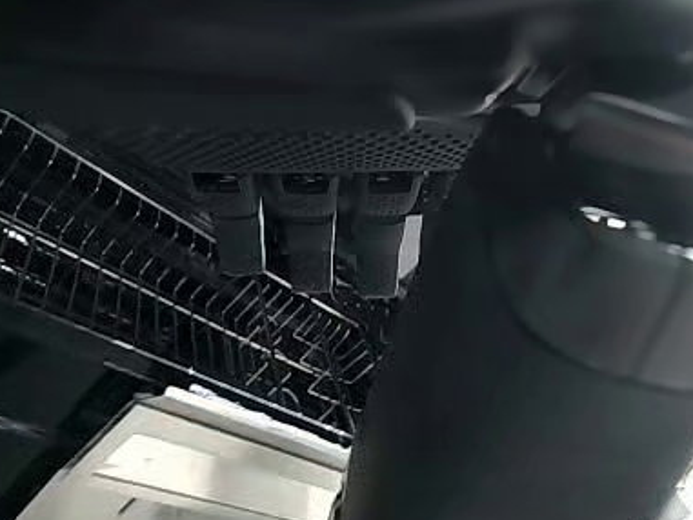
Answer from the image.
line length pixel [80, 97] to pixel [275, 348] (inches)	23
measured depth of pixel [404, 430] (inches)	3
pixel [450, 482] observed depth (inches)	3
proximity winner pixel [513, 257] vs pixel [102, 237]	pixel [513, 257]
pixel [275, 348] depth estimate (inches)	25
Euclidean distance pixel [513, 257] to pixel [102, 237] (inches)	20
distance between pixel [517, 295] and pixel [404, 430] (inches)	1
